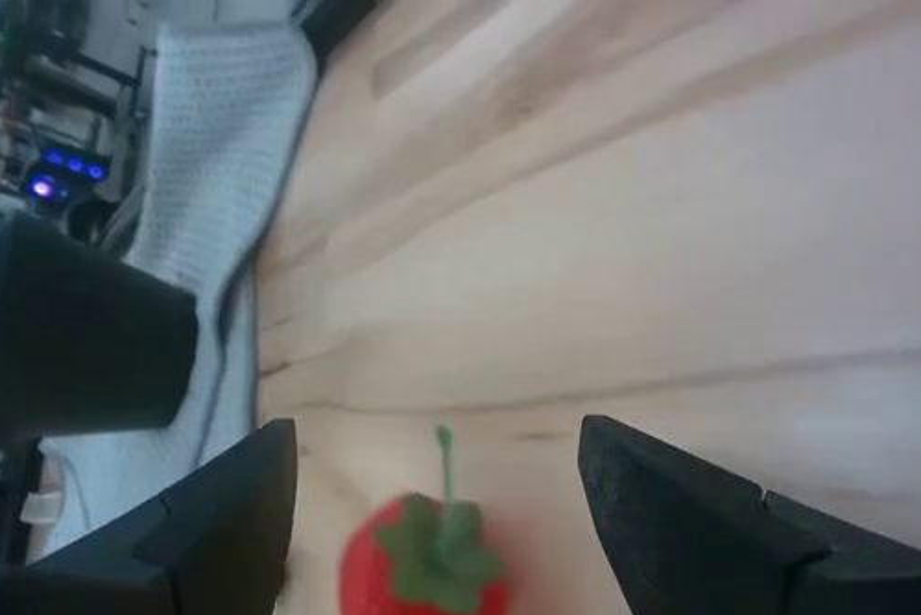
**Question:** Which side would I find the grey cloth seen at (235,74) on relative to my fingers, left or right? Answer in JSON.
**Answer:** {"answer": "left"}

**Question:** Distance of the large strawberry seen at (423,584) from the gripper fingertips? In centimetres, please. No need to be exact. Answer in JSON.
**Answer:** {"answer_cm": 3}

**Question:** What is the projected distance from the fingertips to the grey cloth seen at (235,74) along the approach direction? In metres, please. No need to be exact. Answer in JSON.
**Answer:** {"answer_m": 0.22}

